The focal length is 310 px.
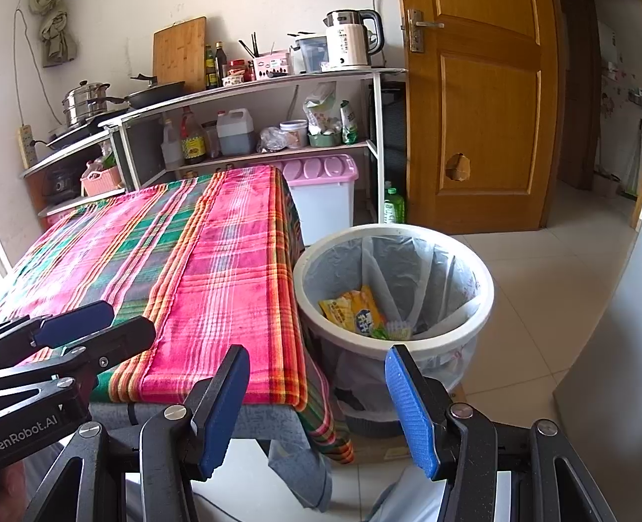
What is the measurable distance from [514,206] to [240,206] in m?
1.313

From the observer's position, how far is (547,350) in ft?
2.362

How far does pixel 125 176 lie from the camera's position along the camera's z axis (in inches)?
41.07

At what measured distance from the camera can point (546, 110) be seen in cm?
97.3

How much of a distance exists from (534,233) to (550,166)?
36.1cm

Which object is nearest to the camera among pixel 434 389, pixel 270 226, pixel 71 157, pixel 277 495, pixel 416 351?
pixel 434 389

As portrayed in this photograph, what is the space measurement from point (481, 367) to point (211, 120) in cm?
149.4

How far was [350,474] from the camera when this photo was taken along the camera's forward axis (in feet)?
1.742

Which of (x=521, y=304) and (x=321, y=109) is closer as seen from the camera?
(x=521, y=304)

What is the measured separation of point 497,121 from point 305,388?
130.5cm

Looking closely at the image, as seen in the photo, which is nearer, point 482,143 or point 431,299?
point 431,299

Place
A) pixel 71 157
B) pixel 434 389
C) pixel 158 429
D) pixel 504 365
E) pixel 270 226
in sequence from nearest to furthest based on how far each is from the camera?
pixel 158 429, pixel 434 389, pixel 270 226, pixel 504 365, pixel 71 157

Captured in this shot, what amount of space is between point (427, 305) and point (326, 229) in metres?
0.841

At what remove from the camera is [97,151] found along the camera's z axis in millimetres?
1075

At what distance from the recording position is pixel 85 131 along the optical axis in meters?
0.930

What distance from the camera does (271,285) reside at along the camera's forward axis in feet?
0.910

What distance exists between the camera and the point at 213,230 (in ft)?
1.282

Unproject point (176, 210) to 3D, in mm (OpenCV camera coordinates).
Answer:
(-247, -88, 479)

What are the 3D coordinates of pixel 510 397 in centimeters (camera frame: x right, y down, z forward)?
(49.1, 34.3, 62.0)

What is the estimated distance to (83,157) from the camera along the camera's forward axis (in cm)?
108.6

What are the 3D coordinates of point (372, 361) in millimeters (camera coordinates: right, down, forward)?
(49, 93, 272)

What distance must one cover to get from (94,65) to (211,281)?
5.914 feet

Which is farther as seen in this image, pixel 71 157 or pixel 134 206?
pixel 71 157
